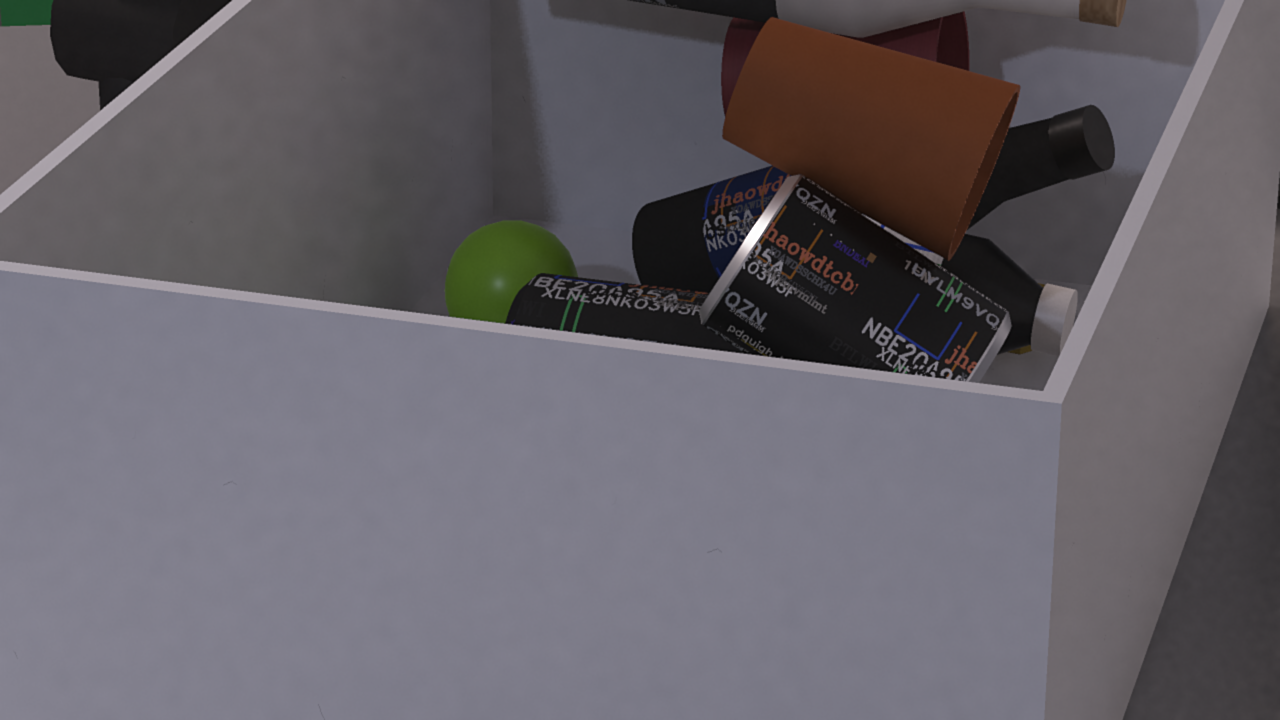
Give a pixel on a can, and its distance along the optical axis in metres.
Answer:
(849, 295), 1.504 metres

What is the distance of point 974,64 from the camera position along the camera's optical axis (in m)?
1.798

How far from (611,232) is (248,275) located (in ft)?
1.111

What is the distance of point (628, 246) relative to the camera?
1.869 meters

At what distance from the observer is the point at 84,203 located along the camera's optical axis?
55.51 inches

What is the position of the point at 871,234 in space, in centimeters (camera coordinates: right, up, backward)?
(9.4, 5.1, -152.0)

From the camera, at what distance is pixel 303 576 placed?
4.292ft

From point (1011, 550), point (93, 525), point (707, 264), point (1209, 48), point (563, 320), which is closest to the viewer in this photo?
point (1011, 550)

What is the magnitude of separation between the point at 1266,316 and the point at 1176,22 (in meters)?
0.152

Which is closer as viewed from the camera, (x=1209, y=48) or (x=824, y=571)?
(x=824, y=571)

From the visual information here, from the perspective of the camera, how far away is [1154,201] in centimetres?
135.7

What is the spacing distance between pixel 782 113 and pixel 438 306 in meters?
0.321

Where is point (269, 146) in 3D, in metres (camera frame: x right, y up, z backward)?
(-0.157, 0.090, -1.589)

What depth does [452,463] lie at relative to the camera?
4.174 ft

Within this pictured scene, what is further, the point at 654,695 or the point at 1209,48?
the point at 1209,48

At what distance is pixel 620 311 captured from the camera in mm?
1617

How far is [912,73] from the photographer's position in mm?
1528

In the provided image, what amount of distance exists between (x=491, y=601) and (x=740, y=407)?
0.123m
